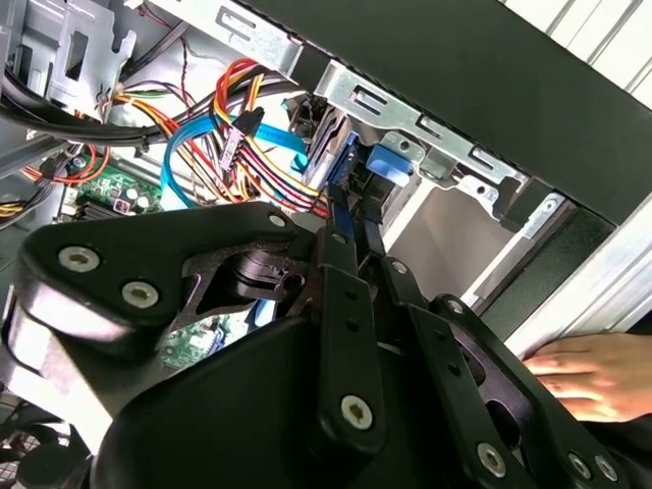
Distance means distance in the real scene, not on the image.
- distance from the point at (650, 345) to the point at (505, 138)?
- 0.37 m
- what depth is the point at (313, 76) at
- 0.13 m
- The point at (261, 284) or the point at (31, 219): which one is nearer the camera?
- the point at (261, 284)
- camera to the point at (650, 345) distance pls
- 0.38 m
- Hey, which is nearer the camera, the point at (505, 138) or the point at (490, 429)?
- the point at (490, 429)
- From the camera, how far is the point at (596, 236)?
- 0.15 m
